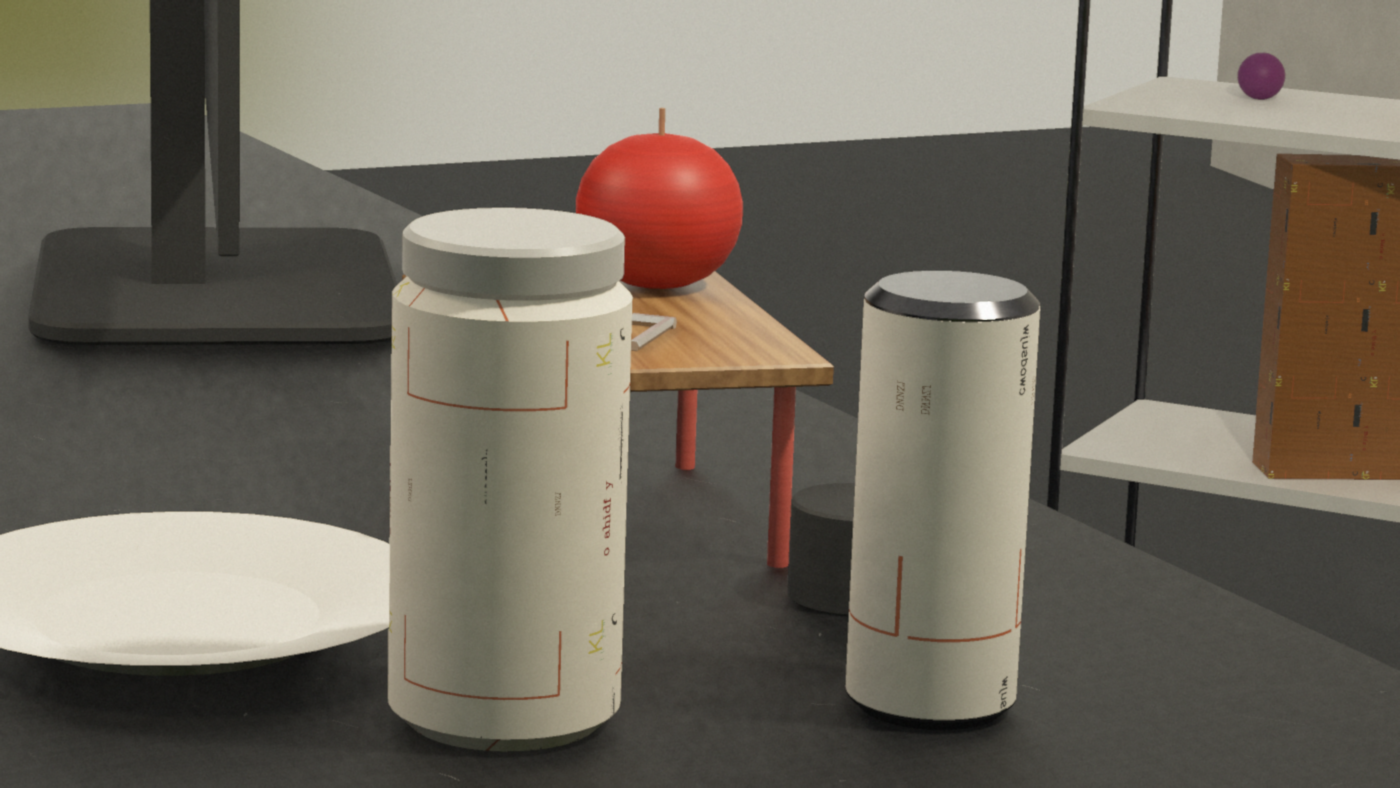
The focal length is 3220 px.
**Question:** How much more distant than the can at x=941, y=498 is the spot at x=822, y=417? A rough figure will do.
**Answer:** 39 cm

**Question:** Is the jar at x=508, y=477 or is the plate at x=188, y=591 the farther one from the camera?
**Answer:** the plate

**Question:** does the hex key at x=653, y=332 exceed 80 cm in distance from the camera
(yes/no)
**Answer:** yes

**Question:** What's the depth of the spot at x=749, y=331 in this frame? A rough figure will do.
**Answer:** 116 cm

**Question:** Which is farther away in this picture, the spot at x=637, y=701 or the spot at x=109, y=266?
**Answer:** the spot at x=109, y=266

**Question:** Let me know the depth of the spot at x=967, y=282. A rough figure will do.
**Answer:** 98 cm

**Question:** Camera-to-spot at x=900, y=603 range? A rough figure will do.
**Answer:** 97 cm

